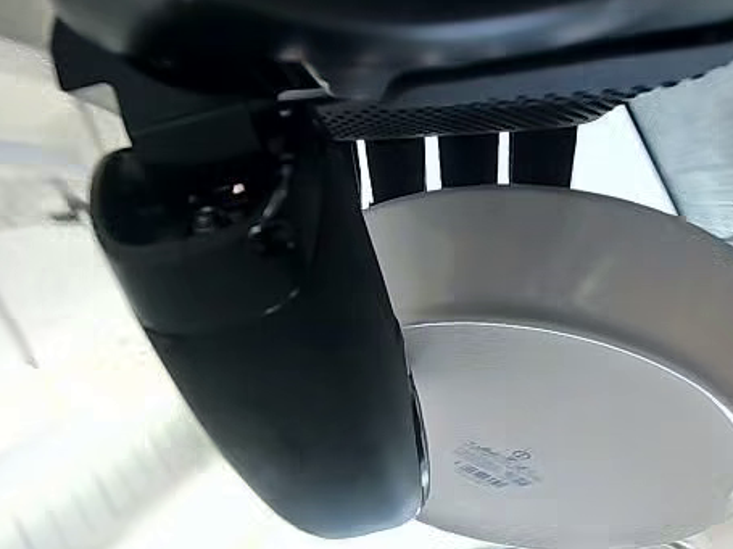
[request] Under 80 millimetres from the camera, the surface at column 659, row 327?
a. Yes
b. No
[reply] b.
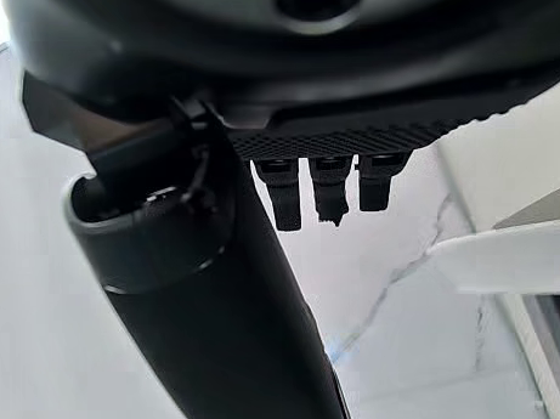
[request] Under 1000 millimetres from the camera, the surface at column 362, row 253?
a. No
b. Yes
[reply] b.
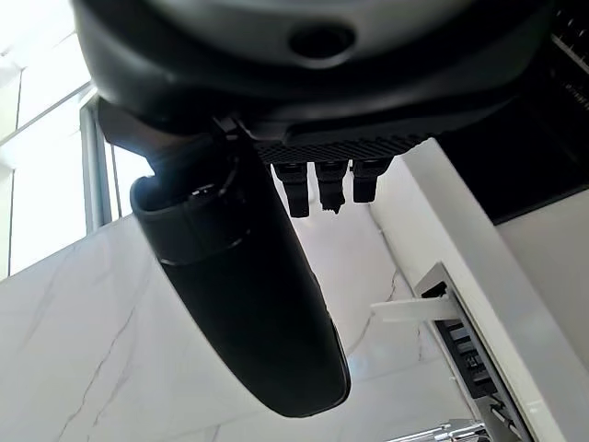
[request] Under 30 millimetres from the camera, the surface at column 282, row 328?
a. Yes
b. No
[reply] b.
